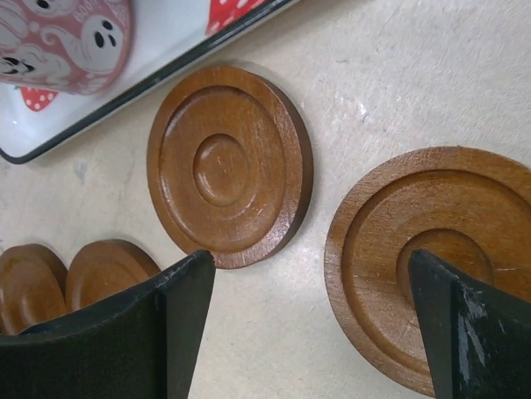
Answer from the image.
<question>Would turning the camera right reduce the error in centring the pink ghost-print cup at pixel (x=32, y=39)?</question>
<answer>no</answer>
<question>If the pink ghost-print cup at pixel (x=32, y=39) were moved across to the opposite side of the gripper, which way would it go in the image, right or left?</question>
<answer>right</answer>
